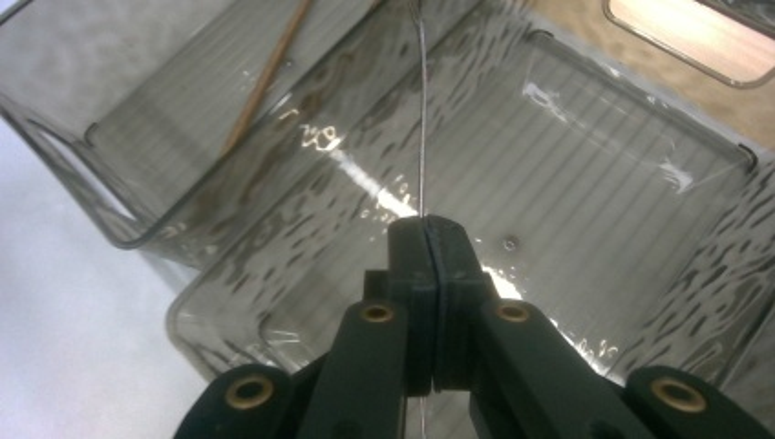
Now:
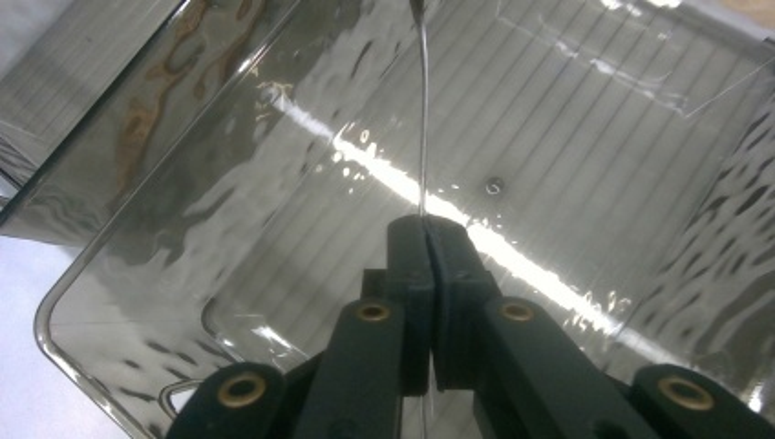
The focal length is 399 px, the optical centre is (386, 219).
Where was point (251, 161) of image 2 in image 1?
[322, 207]
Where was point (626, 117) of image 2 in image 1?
[623, 196]
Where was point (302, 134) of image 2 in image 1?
[358, 188]
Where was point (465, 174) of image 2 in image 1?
[486, 231]
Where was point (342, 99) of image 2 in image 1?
[393, 160]
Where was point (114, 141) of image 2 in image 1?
[226, 184]
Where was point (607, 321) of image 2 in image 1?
[597, 365]
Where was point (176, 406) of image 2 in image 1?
hidden
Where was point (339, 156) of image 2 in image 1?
[380, 204]
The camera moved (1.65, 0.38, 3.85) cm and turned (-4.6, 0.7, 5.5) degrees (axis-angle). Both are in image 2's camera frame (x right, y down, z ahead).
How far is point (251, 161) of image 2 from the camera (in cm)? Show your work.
In image 1: (322, 207)
Lens distortion: small
Without the rotation = (322, 207) rotated by (4.6, -0.7, -5.5) degrees = (314, 181)
Shift in x = 314 - 251 = 63 px
Pixels from centre = 314 - 386 = -72 px
Depth = (focal length × move right - pixels from centre × move ahead) / shift = (399 × 1.65 - (-72) × 3.85) / 63 = (658.35 - (-277.2)) / 63 = 935.55 / 63 = 14.8 cm
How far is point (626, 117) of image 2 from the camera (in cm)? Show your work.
In image 1: (623, 196)
Lens distortion: small
Without the rotation = (623, 196) rotated by (4.6, -0.7, -5.5) degrees = (614, 141)
Shift in y = 141 - 117 = 24 px
Pixels from centre = 141 - 219 = -78 px
Depth = (focal length × move down - pixels from centre × move ahead) / shift = (399 × 0.38 - (-78) × 3.85) / 24 = (151.62 - (-300.3)) / 24 = 451.92 / 24 = 18.8 cm
